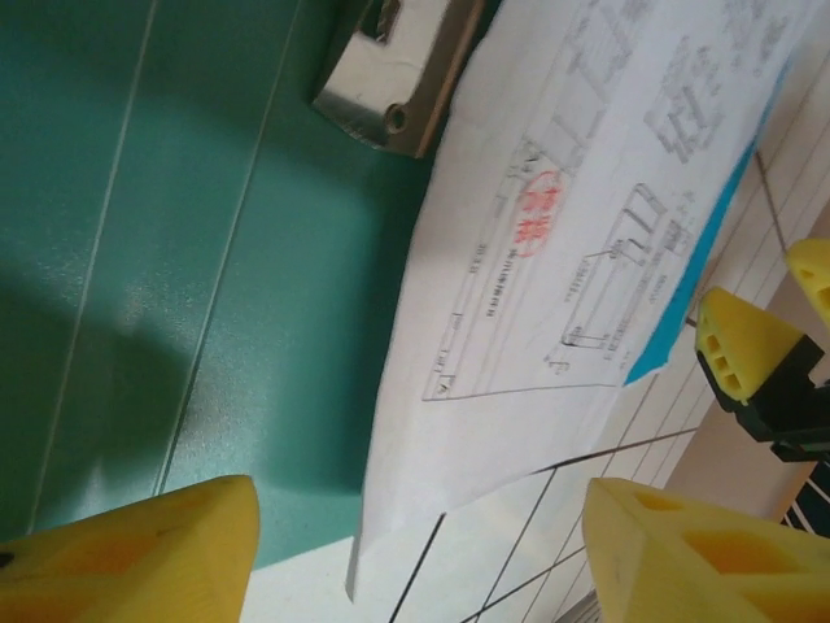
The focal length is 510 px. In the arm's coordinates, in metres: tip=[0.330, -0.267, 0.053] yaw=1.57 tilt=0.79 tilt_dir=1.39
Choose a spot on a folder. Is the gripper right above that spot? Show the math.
Folder: pixel (195, 260)
Spot straight below the gripper: (300, 397)
Offset right in the image ≈ -0.015 m
Offset up in the image ≈ 0.041 m
Image right, in the arm's axes = (cos(yaw), sin(yaw)) = (cos(1.57), sin(1.57)) = (0.001, 1.000)
Image up, in the arm's axes = (-sin(yaw), cos(yaw)) = (-1.000, 0.001)
Move = offset right × image right + offset up × image up = -0.015 × (0.001, 1.000) + 0.041 × (-1.000, 0.001) = (-0.041, -0.015) m
Target = tip + move = (0.330, -0.267) + (-0.041, -0.015) = (0.289, -0.282) m
Length of the move = √((-0.041)² + (-0.015)²) = 0.044 m
Lined up (within 0.02 m)? 0.044 ≥ 0.02, so no
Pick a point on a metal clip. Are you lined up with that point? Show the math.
Metal clip: pixel (388, 79)
Spot straight below the gripper: (300, 397)
Offset right in the image ≈ 0.026 m
Offset up in the image ≈ 0.064 m
Image right, in the arm's axes = (cos(yaw), sin(yaw)) = (cos(1.57), sin(1.57)) = (0.001, 1.000)
Image up, in the arm's axes = (-sin(yaw), cos(yaw)) = (-1.000, 0.001)
Move = offset right × image right + offset up × image up = 0.026 × (0.001, 1.000) + 0.064 × (-1.000, 0.001) = (-0.064, 0.026) m
Target = tip + move = (0.330, -0.267) + (-0.064, 0.026) = (0.266, -0.241) m
Length of the move = √((-0.064)² + 0.026²) = 0.069 m
Lined up (within 0.02 m)? 0.069 ≥ 0.02, so no
